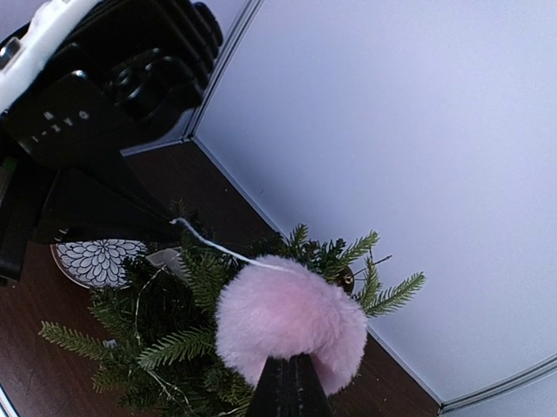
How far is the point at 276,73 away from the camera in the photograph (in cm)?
67.5

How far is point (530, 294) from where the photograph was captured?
48.7 cm

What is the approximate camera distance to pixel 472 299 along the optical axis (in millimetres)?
573

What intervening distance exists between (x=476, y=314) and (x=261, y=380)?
2.367 ft

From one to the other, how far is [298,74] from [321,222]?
1.208 feet

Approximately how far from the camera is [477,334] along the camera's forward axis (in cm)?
58.2

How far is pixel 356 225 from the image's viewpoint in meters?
0.688

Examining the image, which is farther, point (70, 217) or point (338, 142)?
point (338, 142)

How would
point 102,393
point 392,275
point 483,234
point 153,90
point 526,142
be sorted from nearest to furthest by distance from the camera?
point 153,90, point 102,393, point 526,142, point 483,234, point 392,275

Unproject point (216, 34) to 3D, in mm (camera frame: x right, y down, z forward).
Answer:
(-15, -38, 56)

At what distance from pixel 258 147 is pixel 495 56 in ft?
1.987

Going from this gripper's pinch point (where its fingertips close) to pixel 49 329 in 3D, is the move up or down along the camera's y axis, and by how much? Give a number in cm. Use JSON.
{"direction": "down", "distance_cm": 4.4}

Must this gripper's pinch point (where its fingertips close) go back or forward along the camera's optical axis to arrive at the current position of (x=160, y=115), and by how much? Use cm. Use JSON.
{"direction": "back", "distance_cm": 4.5}

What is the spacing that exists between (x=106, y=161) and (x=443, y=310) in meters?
0.747

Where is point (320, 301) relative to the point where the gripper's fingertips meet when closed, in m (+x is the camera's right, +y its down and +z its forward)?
(0.011, -0.023, 0.002)

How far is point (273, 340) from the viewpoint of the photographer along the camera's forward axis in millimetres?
85

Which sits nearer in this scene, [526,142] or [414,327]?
[526,142]

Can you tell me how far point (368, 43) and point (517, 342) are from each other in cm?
80.0

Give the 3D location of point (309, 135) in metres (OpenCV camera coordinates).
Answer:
(0.063, -0.168, 0.683)

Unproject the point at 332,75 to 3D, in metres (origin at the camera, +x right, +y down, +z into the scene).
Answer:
(0.109, -0.291, 0.605)

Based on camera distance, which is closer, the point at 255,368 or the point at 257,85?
the point at 255,368

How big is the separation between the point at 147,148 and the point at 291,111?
0.391m

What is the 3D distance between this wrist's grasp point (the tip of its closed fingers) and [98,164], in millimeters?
105

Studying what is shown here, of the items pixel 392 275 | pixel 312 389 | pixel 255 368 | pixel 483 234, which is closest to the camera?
pixel 312 389

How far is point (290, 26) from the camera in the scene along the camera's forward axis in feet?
2.015

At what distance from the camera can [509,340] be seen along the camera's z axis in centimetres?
53.4

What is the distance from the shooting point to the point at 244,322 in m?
0.092
